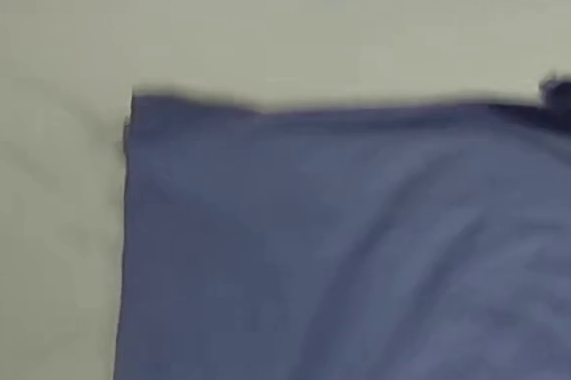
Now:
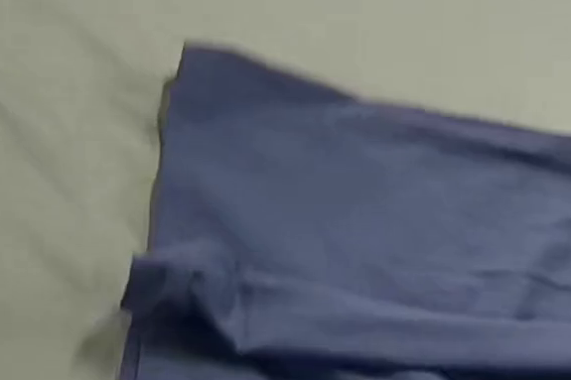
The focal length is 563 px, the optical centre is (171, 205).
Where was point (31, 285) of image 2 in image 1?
[50, 241]
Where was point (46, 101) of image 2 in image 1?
[42, 146]
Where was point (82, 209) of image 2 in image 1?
[74, 201]
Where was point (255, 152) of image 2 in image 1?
[177, 153]
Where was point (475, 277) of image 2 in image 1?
[325, 199]
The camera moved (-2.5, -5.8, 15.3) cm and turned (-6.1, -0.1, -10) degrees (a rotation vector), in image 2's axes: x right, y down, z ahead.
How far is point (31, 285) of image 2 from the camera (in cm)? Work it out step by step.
Match in image 1: (50, 241)
Lens distortion: small
Corrected for the turn = (50, 241) rotated by (6.1, 0.1, 10) degrees = (52, 160)
Disparity in y = 160 - 285 = -125 px
Pixels from centre = 160 - 205 = -45 px
Depth = (focal length · move down - pixels from centre · move ahead) / disparity = (563 · (-5.8) - (-45) · 15.3) / (-125) = (-3265.4 - (-688.5)) / (-125) = -2576.9 / (-125) = 20.6 cm
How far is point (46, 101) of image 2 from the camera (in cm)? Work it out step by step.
Match in image 1: (42, 146)
Lens distortion: small
Corrected for the turn = (42, 146) rotated by (6.1, 0.1, 10) degrees = (58, 63)
Disparity in y = 63 - 101 = -38 px
Pixels from centre = 63 - 205 = -142 px
Depth = (focal length · move down - pixels from centre · move ahead) / disparity = (563 · (-5.8) - (-142) · 15.3) / (-38) = (-3265.4 - (-2172.6)) / (-38) = -1092.8 / (-38) = 28.8 cm
